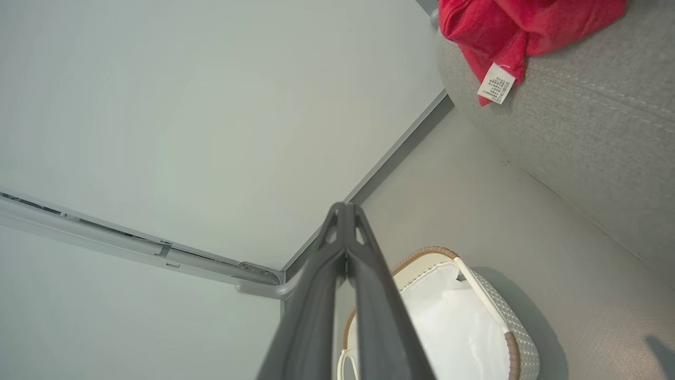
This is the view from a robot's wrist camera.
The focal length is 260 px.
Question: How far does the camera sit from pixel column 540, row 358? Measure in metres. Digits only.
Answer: 0.382

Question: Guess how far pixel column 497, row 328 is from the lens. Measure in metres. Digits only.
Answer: 0.392

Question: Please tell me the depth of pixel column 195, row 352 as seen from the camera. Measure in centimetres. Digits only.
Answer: 66.7

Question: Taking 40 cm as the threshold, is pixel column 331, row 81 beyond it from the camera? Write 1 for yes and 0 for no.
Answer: 1

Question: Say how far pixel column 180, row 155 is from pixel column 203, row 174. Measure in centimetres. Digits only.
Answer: 7.8

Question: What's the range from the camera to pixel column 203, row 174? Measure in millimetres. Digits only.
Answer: 739

